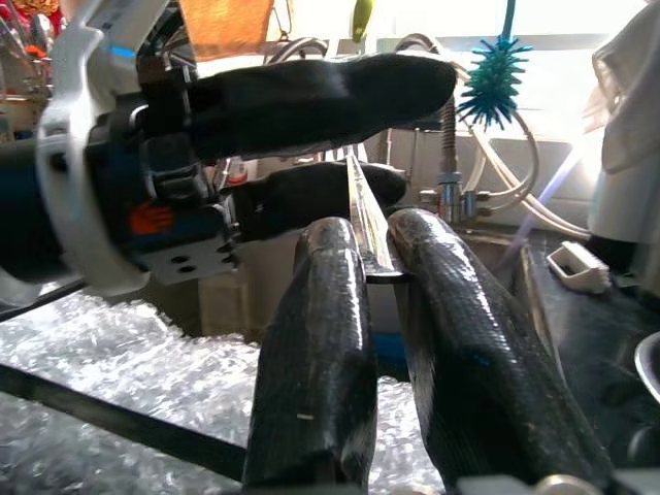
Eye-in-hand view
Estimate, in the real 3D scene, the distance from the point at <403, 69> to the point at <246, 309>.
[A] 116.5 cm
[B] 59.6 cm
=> [B] 59.6 cm
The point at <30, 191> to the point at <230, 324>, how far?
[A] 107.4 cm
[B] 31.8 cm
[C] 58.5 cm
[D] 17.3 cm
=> [C] 58.5 cm
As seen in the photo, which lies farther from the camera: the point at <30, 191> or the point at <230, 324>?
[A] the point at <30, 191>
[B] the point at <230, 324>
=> [B] the point at <230, 324>
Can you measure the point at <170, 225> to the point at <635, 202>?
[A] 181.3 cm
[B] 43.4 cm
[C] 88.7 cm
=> [B] 43.4 cm
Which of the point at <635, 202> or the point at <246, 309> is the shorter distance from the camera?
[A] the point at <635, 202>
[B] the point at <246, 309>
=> [A] the point at <635, 202>
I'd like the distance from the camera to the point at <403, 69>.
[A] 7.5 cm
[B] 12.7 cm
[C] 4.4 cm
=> [B] 12.7 cm
